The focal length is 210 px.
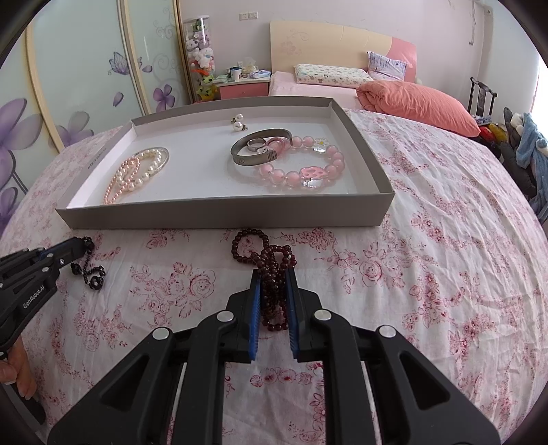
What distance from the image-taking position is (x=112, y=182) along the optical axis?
19.8 cm

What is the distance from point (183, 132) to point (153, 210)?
0.590 feet

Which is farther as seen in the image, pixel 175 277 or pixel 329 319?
pixel 175 277

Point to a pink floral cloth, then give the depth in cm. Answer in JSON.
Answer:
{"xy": [445, 274], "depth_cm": 11.8}

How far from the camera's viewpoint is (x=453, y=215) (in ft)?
0.50

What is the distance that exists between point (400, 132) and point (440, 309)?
0.27 m

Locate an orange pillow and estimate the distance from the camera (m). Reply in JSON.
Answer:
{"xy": [418, 101], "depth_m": 0.744}

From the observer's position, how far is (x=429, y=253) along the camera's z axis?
0.430 feet

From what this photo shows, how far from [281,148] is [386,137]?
156mm

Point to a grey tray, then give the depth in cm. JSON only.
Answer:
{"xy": [219, 217], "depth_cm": 14.1}

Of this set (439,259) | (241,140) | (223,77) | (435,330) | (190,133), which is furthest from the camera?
(223,77)

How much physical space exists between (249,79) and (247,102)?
64.61 inches

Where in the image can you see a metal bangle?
[255, 152]

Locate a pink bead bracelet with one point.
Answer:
[305, 171]

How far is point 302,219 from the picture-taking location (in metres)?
0.14

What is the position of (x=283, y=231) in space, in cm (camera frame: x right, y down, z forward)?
(0.7, 0.7, 15.1)

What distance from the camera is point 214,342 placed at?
0.06 metres

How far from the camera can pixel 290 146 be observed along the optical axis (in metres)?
0.21

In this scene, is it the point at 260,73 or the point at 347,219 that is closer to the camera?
the point at 347,219

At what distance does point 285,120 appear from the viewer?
0.26 meters

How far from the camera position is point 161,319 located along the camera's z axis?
0.11m

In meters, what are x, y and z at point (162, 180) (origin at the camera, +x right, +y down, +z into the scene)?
(-0.116, -0.044, 0.197)

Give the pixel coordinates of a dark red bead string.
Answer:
[271, 260]
